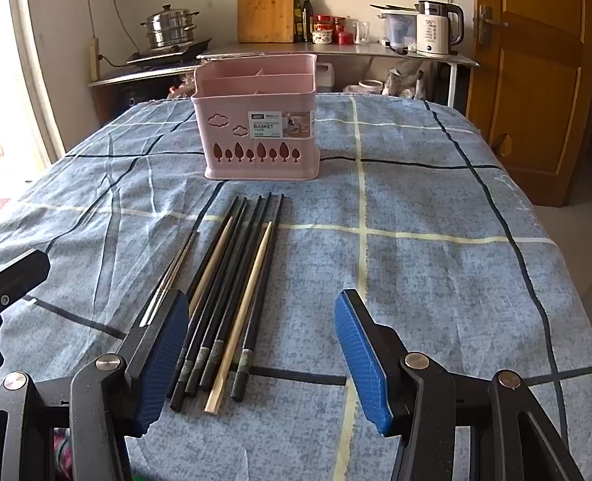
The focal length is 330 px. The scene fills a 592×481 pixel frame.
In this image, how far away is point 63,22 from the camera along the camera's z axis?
1.027 metres

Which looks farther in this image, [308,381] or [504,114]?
[504,114]

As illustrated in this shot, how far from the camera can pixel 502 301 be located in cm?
24.3

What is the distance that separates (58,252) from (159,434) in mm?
248

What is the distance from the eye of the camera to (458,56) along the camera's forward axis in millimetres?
1138

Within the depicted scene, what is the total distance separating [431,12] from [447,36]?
118 millimetres

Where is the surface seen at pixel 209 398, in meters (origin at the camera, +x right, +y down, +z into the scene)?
(-0.053, 0.104, 0.193)

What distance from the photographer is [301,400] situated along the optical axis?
0.194 m

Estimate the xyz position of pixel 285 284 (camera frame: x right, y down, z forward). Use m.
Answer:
(-0.008, 0.036, 0.274)

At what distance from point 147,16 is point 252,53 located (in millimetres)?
923

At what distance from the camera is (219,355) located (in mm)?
218

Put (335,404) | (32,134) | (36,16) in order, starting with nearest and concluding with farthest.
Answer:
(335,404), (36,16), (32,134)

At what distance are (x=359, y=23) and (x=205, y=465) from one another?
1.791m

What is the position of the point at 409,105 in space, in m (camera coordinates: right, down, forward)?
(0.241, -0.271, 0.617)

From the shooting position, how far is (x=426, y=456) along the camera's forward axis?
2.00 inches

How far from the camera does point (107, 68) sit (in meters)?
1.409

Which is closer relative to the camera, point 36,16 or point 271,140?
point 271,140

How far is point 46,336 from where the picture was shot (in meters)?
0.219

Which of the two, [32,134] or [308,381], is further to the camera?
[32,134]

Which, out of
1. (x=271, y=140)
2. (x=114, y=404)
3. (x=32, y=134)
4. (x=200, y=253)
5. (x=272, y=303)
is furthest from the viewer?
(x=32, y=134)

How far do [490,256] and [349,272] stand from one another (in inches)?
5.68

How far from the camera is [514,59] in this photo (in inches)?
43.43

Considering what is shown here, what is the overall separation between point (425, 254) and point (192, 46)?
4.933 feet
